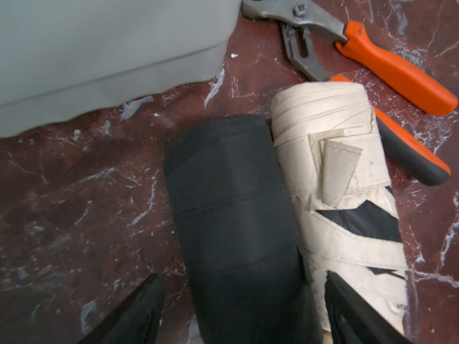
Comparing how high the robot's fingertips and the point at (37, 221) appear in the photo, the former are lower.
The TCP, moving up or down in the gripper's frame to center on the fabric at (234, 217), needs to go 0.029 meters up.
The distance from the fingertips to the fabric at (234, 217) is 0.031 meters.
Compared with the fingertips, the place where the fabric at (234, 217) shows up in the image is higher.
